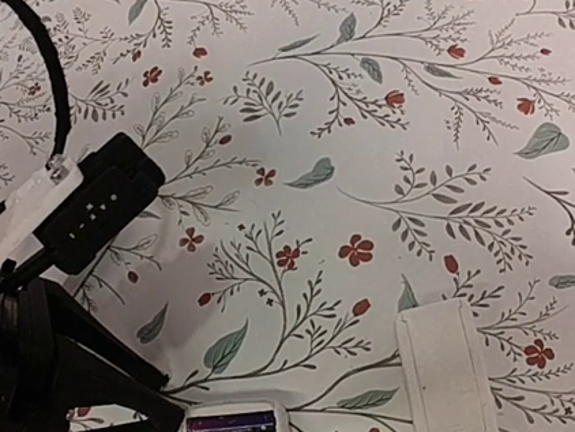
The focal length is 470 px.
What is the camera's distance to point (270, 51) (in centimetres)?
29.7

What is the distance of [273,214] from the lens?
252 millimetres

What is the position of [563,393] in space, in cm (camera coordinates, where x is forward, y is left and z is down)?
(18.0, -12.9, 8.3)

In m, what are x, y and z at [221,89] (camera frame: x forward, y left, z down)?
(0.295, 0.043, -0.083)

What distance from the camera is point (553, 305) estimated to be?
197 millimetres

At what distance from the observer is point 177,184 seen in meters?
0.276

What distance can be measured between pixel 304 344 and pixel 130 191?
0.114 meters

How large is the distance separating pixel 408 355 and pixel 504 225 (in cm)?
8.5

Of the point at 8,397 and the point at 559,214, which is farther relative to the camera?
the point at 559,214

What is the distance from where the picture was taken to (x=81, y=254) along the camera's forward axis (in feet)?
0.518

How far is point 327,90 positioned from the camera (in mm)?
273

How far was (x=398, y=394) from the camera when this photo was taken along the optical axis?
202 mm

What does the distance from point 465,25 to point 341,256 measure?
171 mm

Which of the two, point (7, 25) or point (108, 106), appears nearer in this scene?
point (108, 106)

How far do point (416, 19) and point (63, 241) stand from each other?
0.248m

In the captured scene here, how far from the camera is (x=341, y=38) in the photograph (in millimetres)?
286

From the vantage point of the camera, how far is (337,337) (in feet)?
0.719

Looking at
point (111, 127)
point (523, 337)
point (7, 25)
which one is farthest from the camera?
point (7, 25)

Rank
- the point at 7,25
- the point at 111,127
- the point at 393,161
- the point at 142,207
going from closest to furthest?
the point at 142,207 < the point at 393,161 < the point at 111,127 < the point at 7,25

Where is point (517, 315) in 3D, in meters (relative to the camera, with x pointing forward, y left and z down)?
(0.200, -0.109, 0.047)

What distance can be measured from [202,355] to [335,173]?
120mm

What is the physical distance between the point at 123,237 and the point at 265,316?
0.342ft

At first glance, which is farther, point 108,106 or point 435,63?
point 108,106
